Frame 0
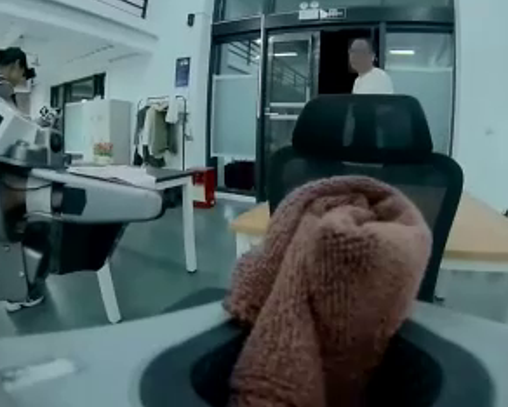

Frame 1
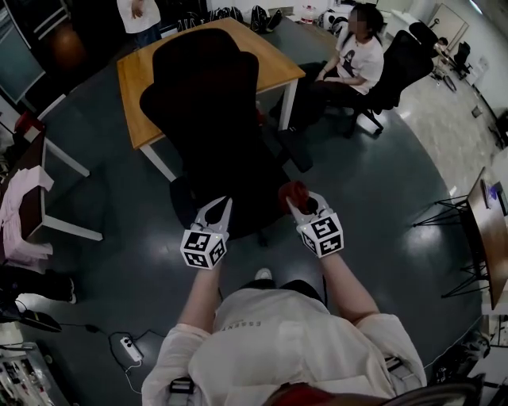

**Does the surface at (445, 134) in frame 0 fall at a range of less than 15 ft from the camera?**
yes

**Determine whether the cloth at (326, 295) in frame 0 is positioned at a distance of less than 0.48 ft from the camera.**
yes

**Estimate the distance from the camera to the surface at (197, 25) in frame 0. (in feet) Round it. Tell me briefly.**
Its depth is about 11 ft.

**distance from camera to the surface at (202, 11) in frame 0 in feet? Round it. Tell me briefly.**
Somewhere near 11 ft.

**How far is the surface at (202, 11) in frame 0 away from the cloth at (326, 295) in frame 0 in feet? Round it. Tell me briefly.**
Somewhere around 14 ft.

